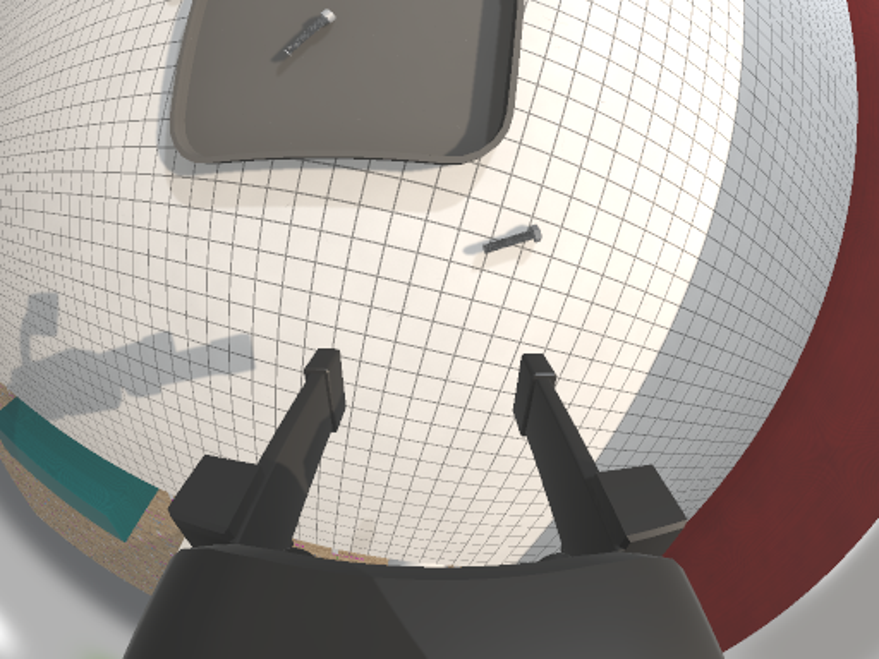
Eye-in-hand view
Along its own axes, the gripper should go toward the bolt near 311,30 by 67 mm left and 169 mm up.
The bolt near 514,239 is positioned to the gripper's right.
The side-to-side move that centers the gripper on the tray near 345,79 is 48 mm left.
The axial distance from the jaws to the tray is 89 mm.
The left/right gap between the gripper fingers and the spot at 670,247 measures 166 mm right.
